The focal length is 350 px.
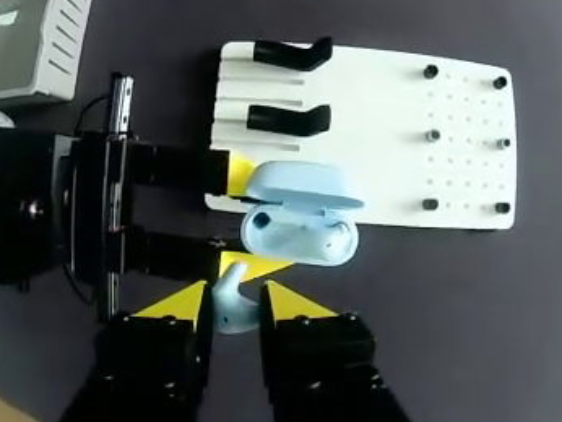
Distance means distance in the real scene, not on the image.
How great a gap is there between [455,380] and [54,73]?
20.48 inches

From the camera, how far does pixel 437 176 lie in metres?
0.28

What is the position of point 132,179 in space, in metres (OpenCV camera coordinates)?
(-0.072, -0.014, 0.157)

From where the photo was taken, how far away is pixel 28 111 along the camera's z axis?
1.049 ft

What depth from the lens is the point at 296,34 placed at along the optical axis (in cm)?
29.6

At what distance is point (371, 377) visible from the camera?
0.07m

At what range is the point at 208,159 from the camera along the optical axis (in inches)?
5.93

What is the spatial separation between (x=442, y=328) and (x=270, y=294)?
26.6 centimetres

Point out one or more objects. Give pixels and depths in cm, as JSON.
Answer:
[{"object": "earbud", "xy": [231, 309], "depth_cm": 10.7}]

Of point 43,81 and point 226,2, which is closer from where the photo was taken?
point 43,81

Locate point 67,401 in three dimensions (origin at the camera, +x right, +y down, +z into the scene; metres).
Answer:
(-0.259, 0.259, 0.328)

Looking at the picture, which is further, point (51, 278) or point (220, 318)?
point (51, 278)

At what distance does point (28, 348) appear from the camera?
32.9 cm

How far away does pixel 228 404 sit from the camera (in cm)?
31.2

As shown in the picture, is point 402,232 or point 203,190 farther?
point 402,232

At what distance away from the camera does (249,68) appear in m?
0.29

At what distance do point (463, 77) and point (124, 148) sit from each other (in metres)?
0.30

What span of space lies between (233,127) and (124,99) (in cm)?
14.8
